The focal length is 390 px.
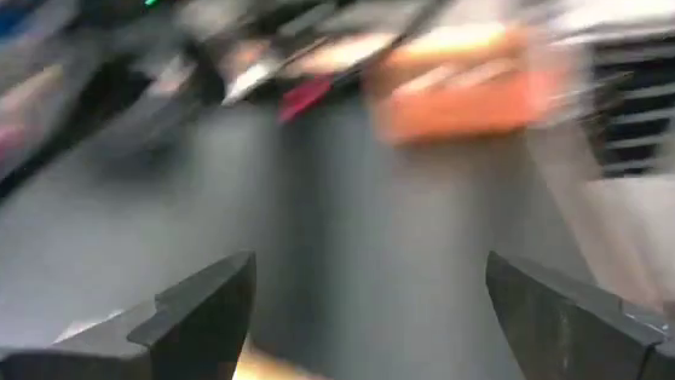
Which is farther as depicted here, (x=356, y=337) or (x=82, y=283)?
(x=82, y=283)

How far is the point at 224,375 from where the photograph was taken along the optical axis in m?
0.084

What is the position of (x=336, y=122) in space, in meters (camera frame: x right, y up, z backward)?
(-0.001, 0.088, -0.517)

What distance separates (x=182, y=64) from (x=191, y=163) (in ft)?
0.795

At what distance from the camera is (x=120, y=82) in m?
0.273

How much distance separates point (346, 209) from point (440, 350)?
16.7 centimetres

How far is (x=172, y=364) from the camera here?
0.063 metres

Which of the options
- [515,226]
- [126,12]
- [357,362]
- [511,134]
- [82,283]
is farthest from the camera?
[511,134]

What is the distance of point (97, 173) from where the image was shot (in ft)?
1.734

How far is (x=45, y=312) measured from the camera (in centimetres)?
37.0

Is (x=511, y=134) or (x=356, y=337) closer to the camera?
(x=356, y=337)

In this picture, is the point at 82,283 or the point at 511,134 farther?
the point at 511,134

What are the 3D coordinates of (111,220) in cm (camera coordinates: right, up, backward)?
(-26.3, -3.6, -45.2)

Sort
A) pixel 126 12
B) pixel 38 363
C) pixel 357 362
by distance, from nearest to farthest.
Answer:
pixel 38 363 → pixel 126 12 → pixel 357 362

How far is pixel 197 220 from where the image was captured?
0.427m

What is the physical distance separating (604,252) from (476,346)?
13.8 cm

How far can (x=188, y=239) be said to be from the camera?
0.409 m

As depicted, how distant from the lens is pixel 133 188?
1.610 feet

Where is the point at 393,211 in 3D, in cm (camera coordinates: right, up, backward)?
(5.6, -2.1, -38.9)

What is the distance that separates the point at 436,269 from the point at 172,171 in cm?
35.3

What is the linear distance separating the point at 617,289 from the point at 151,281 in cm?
40.0

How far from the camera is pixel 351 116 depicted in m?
0.523

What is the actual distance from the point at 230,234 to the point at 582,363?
0.367 metres
